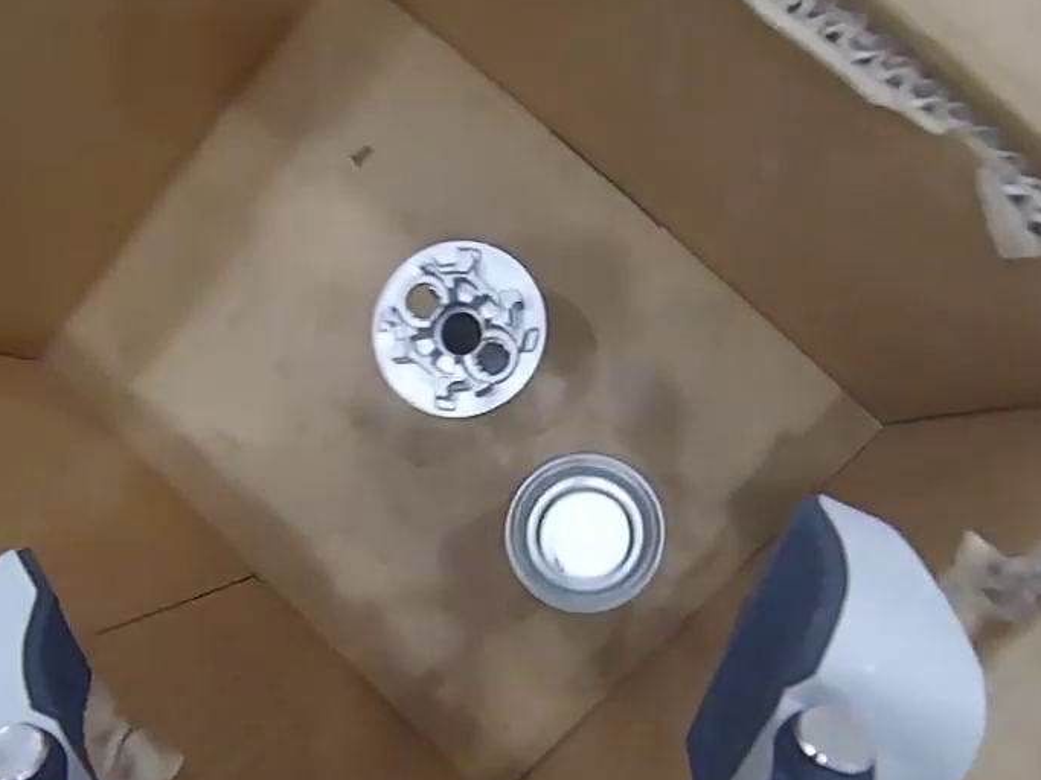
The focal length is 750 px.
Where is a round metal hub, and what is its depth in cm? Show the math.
Pixel: (464, 317)
Opposite edges: (459, 242), (459, 418)
Apparent size = 418 − 242 = 176 px
Physical size ≈ 5.9 cm
Distance from the camera = focal length × physical size / apparent size = 750 × 5.9 / 176 = 25.1 cm
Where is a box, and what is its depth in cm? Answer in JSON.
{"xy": [23, 60], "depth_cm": 23.3}
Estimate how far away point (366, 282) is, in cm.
31.1
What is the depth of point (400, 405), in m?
0.310
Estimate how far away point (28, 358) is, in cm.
32.9
